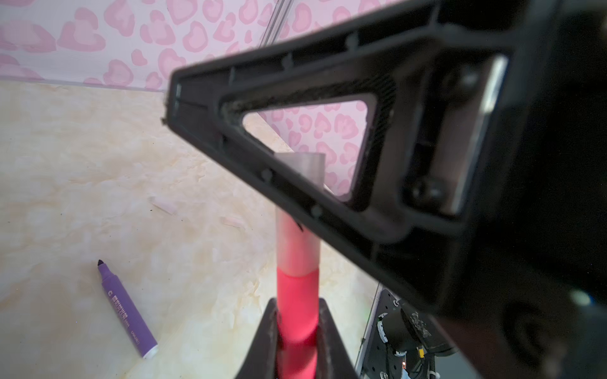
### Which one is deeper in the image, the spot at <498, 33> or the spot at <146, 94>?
It's the spot at <146, 94>.

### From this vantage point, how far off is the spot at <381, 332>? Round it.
Maybe 41 cm.

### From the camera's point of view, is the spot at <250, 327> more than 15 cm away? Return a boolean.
True

